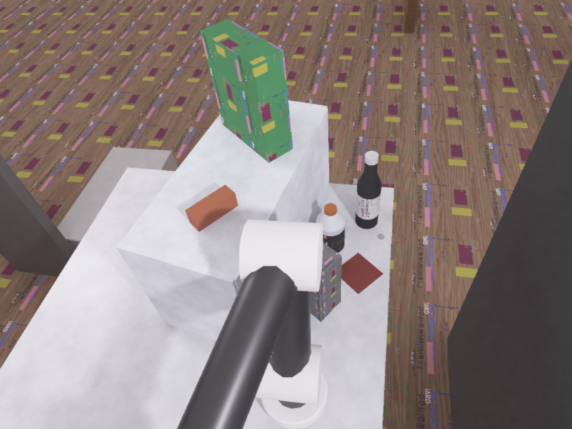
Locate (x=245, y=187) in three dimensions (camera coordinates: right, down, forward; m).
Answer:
(-0.080, -0.053, 0.850)

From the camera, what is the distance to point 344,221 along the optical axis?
3.320 feet

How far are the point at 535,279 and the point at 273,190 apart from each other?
2.034ft

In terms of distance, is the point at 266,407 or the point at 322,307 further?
the point at 322,307

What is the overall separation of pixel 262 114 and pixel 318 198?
14.43 inches

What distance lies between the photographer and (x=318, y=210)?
1141mm

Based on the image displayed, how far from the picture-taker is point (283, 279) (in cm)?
58.5

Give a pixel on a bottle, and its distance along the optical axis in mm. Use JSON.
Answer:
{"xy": [332, 227], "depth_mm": 995}

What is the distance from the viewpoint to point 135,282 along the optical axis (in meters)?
1.080

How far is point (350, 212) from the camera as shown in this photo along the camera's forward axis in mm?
1170

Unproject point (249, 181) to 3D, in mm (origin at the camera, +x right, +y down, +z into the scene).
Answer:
(-73, -65, 859)

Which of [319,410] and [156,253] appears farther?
[319,410]

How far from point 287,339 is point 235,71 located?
48.8 cm

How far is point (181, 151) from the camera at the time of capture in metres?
2.827

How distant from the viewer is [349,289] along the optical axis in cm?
101.2

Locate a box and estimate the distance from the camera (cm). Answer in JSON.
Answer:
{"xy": [249, 88], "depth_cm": 78.0}

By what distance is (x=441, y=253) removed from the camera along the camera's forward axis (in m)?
2.124

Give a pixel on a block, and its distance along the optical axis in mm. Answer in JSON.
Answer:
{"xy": [211, 207], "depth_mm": 773}

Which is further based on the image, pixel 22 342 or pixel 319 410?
pixel 22 342

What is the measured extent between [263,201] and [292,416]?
409mm
